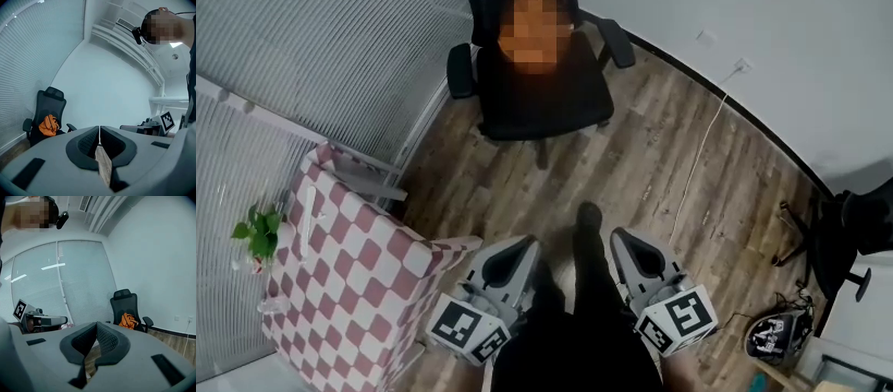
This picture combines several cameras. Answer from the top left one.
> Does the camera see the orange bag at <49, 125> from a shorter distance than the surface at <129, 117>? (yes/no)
Yes.
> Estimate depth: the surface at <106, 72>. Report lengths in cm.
Depth: 141.5 cm.
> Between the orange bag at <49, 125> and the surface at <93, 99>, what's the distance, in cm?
Best guess: 94.0 cm.
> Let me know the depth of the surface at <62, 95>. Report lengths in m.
Its depth is about 0.959 m.
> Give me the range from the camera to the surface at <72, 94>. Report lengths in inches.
It's about 46.8 in away.
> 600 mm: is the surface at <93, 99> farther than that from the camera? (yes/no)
Yes.
